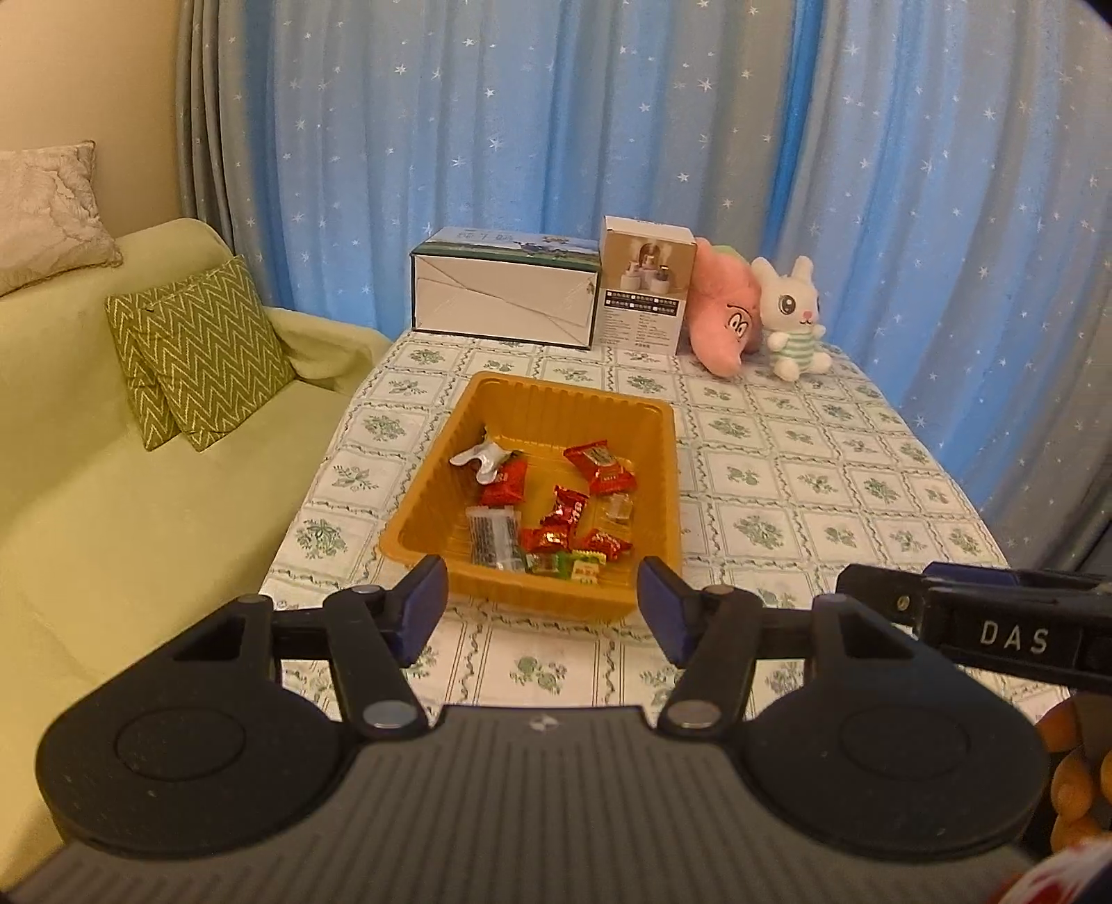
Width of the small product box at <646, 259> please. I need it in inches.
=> around 5.2in
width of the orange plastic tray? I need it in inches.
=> around 8.5in
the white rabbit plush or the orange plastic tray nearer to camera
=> the orange plastic tray
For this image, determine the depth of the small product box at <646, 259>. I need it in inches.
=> around 27.8in
